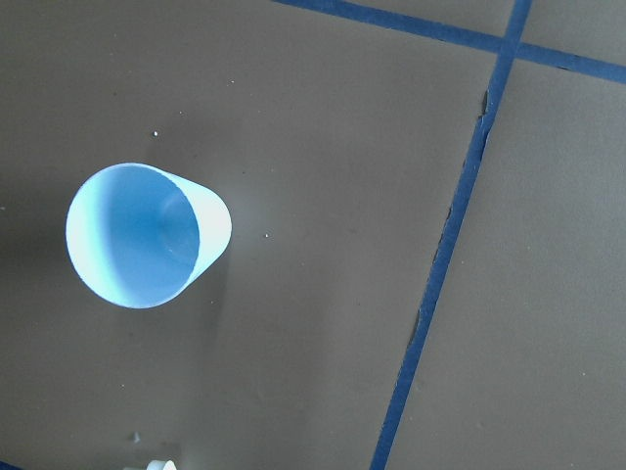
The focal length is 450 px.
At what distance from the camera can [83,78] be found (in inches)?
12.37

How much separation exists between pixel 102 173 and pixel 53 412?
0.713ft

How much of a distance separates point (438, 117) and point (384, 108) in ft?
0.113

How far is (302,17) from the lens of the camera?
29.2cm

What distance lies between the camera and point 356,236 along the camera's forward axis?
300mm

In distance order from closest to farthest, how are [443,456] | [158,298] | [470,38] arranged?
1. [158,298]
2. [470,38]
3. [443,456]

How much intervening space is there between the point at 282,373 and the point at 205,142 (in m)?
0.168

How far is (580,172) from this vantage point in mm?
279

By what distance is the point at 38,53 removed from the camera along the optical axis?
317 mm

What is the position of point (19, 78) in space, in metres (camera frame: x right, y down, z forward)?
(-0.210, -0.110, 0.320)

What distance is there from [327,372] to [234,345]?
68mm

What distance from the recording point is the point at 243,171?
0.306m

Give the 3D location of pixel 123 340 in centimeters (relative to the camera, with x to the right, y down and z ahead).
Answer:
(-13.8, 7.7, 32.8)

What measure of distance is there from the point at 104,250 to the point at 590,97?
304mm

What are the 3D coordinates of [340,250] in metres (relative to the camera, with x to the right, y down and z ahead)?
(0.018, 0.011, 0.302)

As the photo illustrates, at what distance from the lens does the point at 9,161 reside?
12.87 inches

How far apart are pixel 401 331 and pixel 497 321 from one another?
2.43 inches

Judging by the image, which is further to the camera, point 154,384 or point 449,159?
point 154,384

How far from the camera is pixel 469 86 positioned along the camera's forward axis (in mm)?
283

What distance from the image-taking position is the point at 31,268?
33.2 centimetres

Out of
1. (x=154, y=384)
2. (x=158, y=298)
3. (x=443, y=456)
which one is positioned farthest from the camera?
(x=154, y=384)

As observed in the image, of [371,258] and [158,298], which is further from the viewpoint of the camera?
[371,258]

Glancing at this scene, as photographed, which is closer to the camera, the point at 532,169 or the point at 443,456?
the point at 532,169
